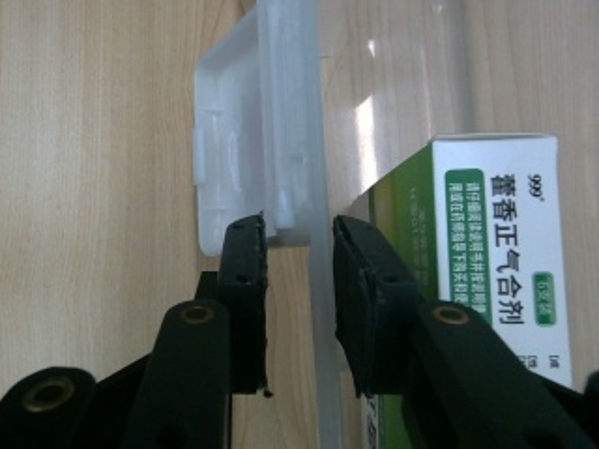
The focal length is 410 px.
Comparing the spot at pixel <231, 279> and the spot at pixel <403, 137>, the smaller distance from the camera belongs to the spot at pixel <231, 279>.
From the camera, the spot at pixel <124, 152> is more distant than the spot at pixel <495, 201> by 9.3 centimeters.
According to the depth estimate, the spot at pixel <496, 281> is 9.3 centimeters from the camera.
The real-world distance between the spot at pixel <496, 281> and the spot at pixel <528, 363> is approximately 1.9 centimeters.
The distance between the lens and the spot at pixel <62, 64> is 18.9 centimeters.
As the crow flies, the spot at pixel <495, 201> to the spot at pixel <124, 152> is 16.0 centimeters.
